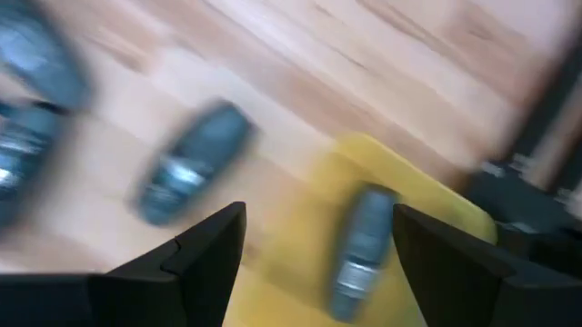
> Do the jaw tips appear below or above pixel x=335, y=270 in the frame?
Above.
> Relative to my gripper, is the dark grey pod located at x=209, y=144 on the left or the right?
Left.
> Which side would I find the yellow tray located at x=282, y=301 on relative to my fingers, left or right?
Left.
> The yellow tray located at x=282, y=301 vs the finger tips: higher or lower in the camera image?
Lower.
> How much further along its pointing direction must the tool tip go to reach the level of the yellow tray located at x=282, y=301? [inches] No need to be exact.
4 in.
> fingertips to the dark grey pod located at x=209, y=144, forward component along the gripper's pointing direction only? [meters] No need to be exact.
0.11 m.
